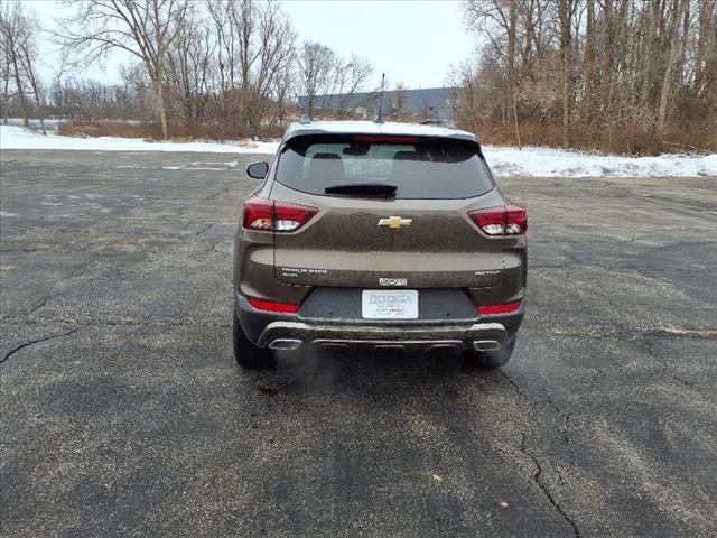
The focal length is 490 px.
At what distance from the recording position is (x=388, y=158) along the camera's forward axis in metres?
3.04

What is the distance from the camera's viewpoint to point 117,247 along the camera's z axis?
714 centimetres

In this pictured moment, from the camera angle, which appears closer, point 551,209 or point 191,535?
point 191,535

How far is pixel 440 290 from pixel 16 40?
65.4 metres

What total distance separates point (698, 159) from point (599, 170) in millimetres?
5169

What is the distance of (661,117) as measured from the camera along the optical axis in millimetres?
24578

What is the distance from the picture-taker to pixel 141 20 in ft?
119

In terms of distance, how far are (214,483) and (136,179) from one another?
1452 cm

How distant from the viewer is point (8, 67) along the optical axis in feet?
170

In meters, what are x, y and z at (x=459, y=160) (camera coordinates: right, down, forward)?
(0.64, -0.69, 3.11)

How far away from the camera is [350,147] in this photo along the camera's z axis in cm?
304

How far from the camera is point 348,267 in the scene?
2.76 meters

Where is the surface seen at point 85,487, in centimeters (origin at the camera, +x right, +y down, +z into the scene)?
(-132, 105, 237)

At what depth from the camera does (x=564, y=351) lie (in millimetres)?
4078

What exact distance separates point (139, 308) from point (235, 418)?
233cm

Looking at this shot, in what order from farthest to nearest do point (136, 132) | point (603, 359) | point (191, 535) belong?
point (136, 132)
point (603, 359)
point (191, 535)

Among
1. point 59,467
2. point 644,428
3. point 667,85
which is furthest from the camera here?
point 667,85

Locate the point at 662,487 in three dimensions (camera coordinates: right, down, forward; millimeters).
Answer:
(1541, 1104, 2480)

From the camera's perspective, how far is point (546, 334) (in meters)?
4.42

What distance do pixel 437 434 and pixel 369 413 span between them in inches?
17.7

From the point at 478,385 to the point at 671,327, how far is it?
96.4 inches

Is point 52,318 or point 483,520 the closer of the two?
point 483,520

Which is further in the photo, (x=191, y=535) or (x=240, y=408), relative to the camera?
(x=240, y=408)
